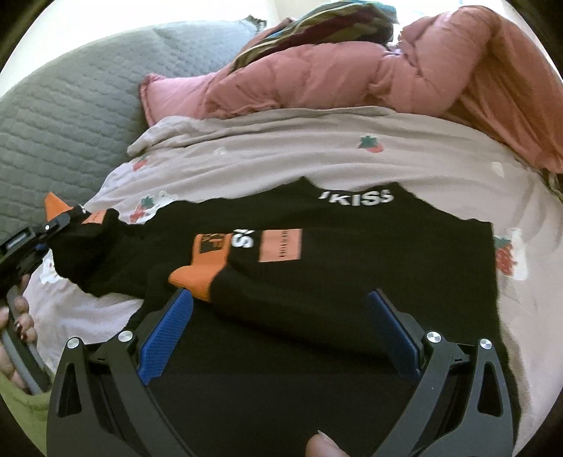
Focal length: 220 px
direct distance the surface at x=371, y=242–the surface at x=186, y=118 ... 60.0 centimeters
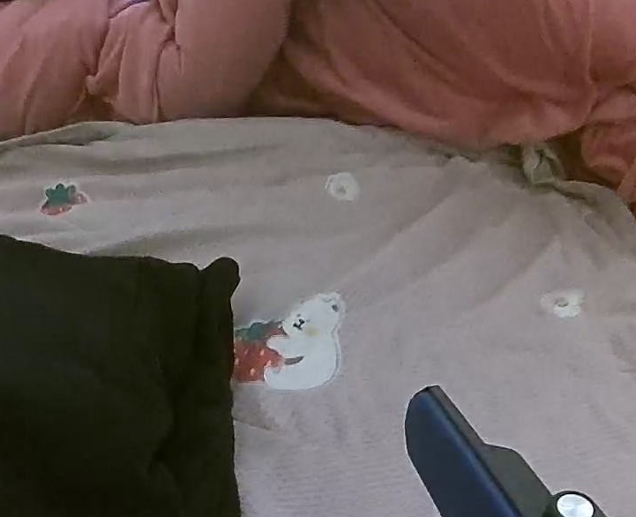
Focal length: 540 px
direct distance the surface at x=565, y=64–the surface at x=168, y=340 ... 43.0 centimeters
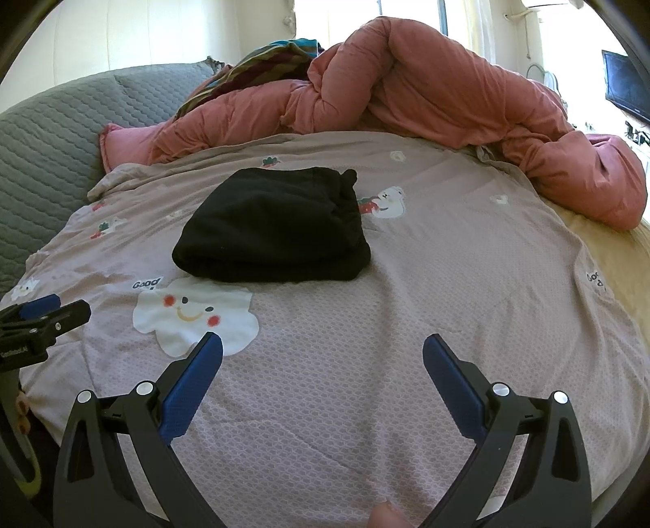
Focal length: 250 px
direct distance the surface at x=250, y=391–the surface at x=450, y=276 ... 20.0 centimeters
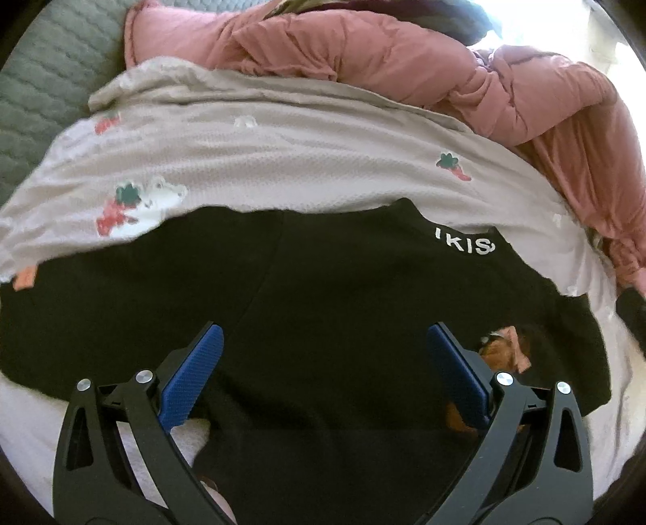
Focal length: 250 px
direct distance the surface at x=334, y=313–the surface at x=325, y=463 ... 9.9 centimeters
